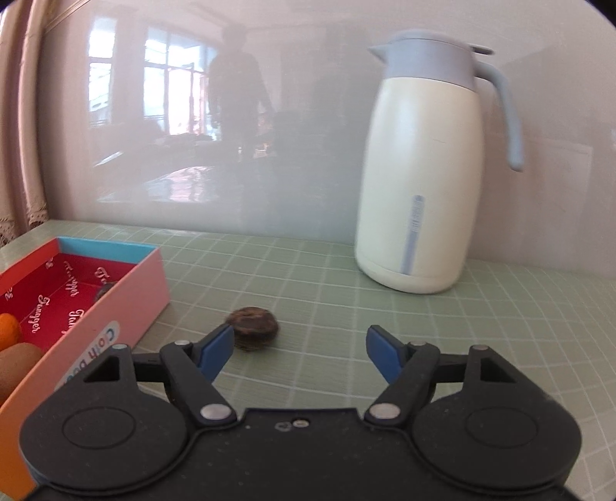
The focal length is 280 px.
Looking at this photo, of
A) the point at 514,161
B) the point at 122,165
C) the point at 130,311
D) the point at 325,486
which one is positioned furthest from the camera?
the point at 122,165

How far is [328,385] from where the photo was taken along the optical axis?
0.177 metres

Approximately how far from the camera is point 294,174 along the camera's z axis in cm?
38.4

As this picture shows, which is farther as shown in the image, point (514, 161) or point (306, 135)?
point (306, 135)

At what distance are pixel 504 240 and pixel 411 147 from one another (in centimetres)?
24.6

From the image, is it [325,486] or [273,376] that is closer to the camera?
[325,486]

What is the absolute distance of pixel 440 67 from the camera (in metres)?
0.188

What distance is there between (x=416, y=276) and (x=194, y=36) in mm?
452

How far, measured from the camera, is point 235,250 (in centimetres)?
35.0

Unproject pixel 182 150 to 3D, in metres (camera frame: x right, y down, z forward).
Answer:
(-0.189, -0.176, 0.401)

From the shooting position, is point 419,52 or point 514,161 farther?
point 514,161

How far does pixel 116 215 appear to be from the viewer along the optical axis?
48.4 centimetres

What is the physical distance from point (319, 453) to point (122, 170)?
1.832 ft

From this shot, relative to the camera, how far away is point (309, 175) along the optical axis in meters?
0.380

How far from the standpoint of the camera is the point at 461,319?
236 mm

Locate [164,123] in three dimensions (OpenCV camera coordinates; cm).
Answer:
(-22.2, -22.3, 38.7)

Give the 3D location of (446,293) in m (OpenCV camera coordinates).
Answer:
(0.151, 0.033, 0.274)

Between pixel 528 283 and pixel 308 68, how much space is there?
401 mm

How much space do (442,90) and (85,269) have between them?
39.9cm

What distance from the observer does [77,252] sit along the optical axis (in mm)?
245

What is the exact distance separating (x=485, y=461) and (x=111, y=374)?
0.102 metres

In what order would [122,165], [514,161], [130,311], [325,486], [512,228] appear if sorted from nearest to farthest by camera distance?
1. [325,486]
2. [130,311]
3. [514,161]
4. [512,228]
5. [122,165]

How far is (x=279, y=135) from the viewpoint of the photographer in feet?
1.194
